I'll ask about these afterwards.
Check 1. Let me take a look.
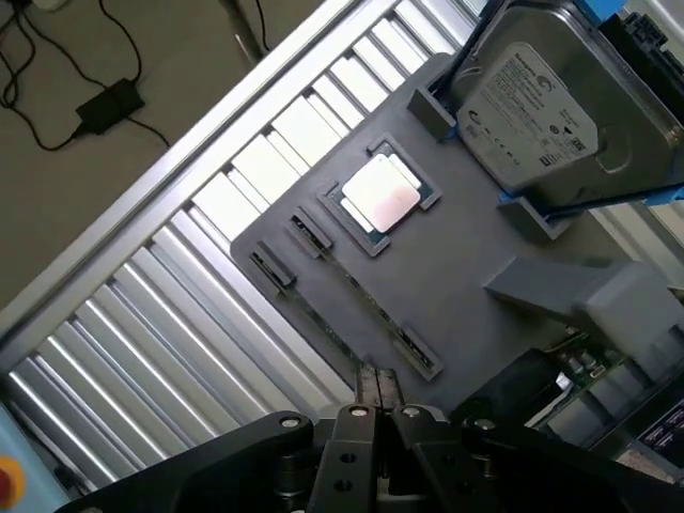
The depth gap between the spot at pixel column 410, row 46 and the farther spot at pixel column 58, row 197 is 86.8 cm.
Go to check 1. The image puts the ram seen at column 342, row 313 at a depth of 29.8 cm.
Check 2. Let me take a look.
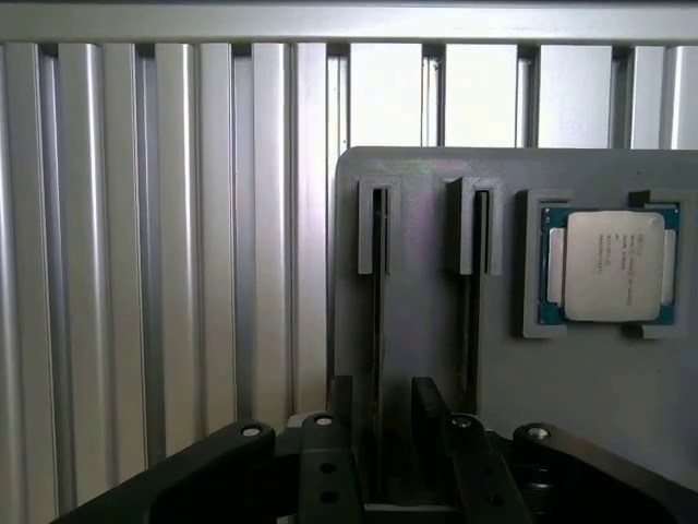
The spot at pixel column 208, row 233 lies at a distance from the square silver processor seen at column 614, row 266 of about 16.3 cm.
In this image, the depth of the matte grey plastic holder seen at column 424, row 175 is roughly 17.3 cm.
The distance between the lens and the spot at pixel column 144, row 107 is 18.3 cm.
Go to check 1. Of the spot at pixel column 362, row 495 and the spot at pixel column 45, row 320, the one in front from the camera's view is the spot at pixel column 362, row 495.
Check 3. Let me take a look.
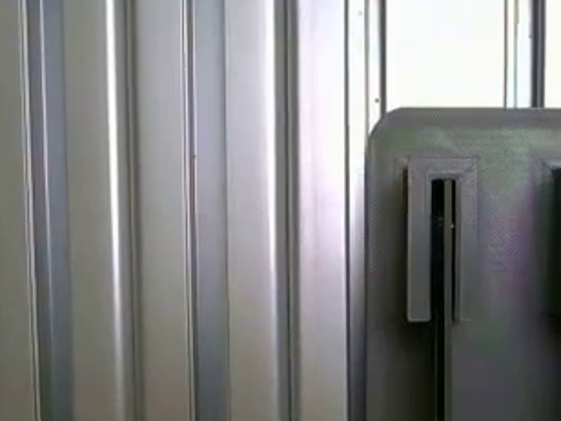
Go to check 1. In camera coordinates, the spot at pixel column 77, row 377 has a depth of 31.2 cm.
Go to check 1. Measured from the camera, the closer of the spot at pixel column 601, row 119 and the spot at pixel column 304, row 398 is the spot at pixel column 601, row 119.
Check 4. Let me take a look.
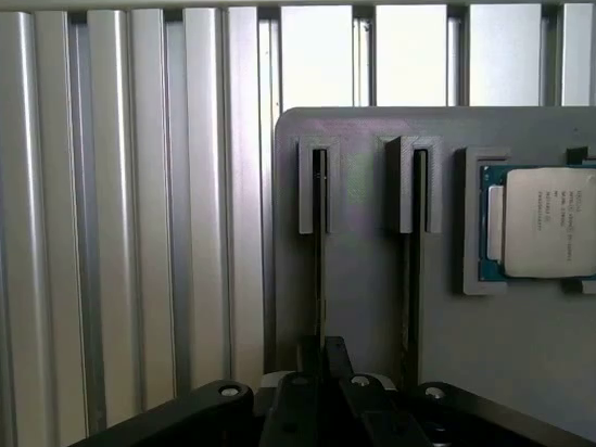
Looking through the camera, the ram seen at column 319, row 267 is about 16.5 cm away.
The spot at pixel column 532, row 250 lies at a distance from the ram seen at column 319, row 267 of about 8.1 cm.
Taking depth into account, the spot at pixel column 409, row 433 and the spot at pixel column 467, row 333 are 10.8 cm apart.
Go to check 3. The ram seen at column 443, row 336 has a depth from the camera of 15.6 cm.
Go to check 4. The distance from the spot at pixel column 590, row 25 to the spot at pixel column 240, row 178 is 16.2 cm.
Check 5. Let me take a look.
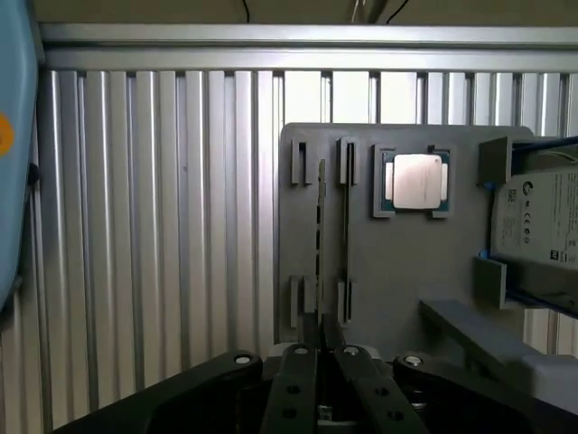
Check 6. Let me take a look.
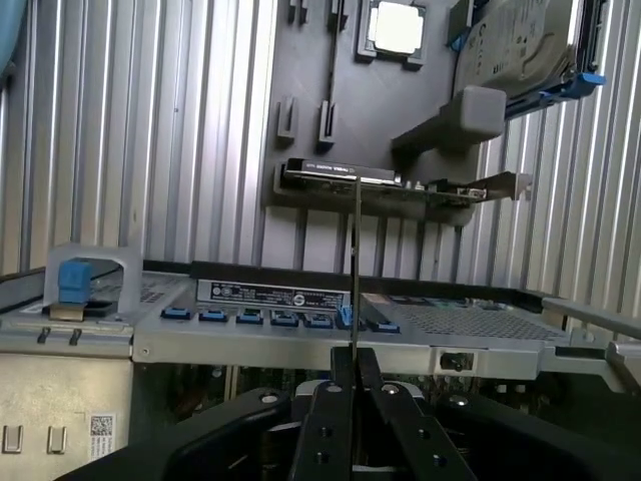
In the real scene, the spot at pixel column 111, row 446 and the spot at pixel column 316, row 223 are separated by 23.9 cm, point to point.
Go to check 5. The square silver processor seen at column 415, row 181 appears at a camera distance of 27.4 cm.
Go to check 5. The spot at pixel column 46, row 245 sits 29.4 cm from the camera.
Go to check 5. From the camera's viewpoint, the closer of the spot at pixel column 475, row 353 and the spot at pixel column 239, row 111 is the spot at pixel column 475, row 353.
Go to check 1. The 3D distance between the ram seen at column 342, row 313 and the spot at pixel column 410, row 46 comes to 19.7 cm.
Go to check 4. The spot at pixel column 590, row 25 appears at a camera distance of 18.4 cm.
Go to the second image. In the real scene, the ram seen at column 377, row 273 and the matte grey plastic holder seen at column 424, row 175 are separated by 4.5 cm, point to point.
